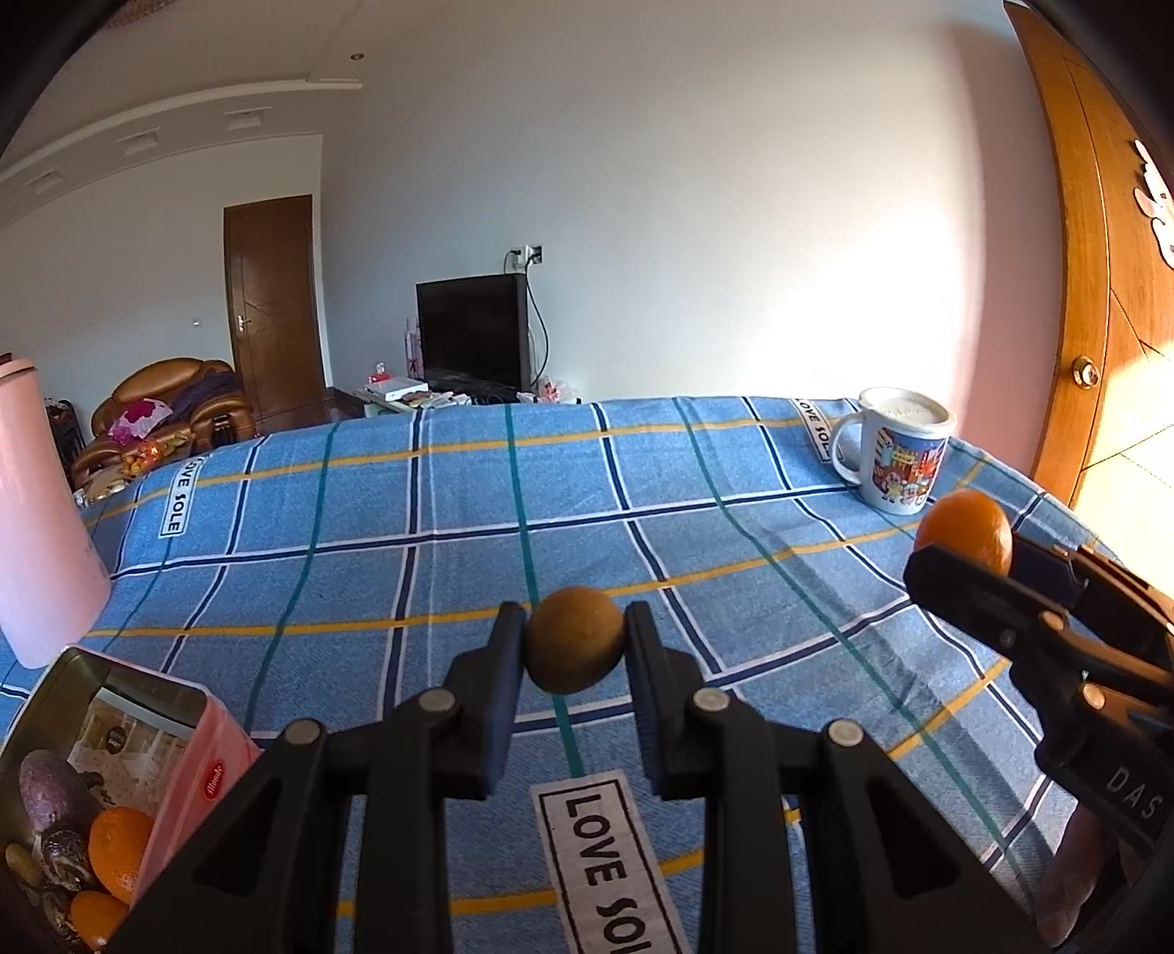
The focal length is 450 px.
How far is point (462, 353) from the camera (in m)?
1.765
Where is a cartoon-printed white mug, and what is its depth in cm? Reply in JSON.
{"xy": [907, 428], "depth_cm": 29.0}
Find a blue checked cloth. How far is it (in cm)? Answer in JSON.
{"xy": [340, 561], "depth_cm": 27.4}
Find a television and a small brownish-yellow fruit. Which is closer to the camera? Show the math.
Television: at (475, 323), depth ≈ 163.4 cm
Small brownish-yellow fruit: at (577, 627), depth ≈ 10.4 cm
Compare the depths: 10.4 < 163.4
Closer: small brownish-yellow fruit
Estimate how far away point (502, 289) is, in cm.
145.2
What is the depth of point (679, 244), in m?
1.123
